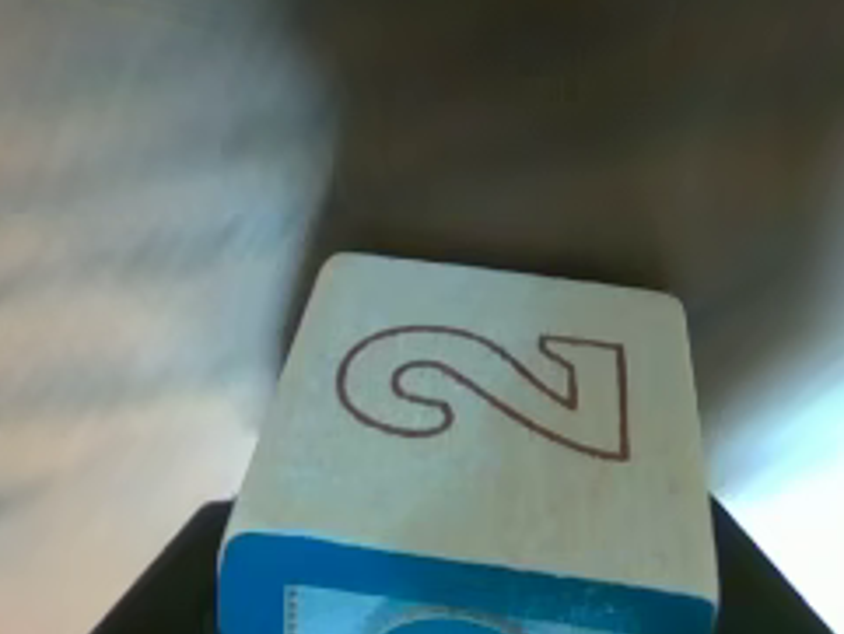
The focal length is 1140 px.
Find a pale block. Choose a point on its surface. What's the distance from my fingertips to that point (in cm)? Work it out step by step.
Where the fingertips would meet: pixel (431, 584), depth ≈ 9.5 cm
Pale block: pixel (471, 551), depth ≈ 7.1 cm
Forward = object depth − fingertip depth = 7.1 − 9.5 = -2.4 cm
Right of the fingertips ≈ 0.2 cm
Down from the fingertips ≈ -1.1 cm
Distance = √(forward² + right² + down²) = √((-2.4)² + 0.2² + (-1.1)²) = 2.6 cm
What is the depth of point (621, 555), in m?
0.071
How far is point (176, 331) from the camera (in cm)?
10.4
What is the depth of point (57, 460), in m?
0.114
